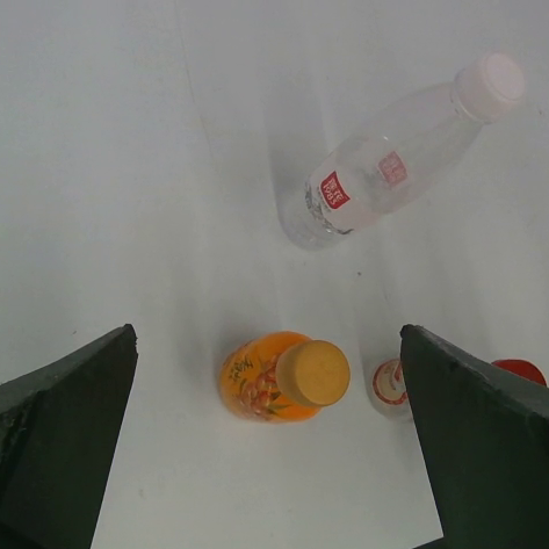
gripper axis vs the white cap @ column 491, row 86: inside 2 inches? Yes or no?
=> no
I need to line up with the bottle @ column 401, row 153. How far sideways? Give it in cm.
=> Something like 8.4 centimeters to the right.
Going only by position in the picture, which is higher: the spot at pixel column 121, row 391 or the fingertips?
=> The fingertips are higher in the picture.
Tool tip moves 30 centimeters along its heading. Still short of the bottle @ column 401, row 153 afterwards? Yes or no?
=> no
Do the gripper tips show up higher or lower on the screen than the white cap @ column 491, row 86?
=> In the camera image, the gripper tips appear lower than the white cap @ column 491, row 86.
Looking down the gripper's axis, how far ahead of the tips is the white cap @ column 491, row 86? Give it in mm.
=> About 143 millimeters, forward only.
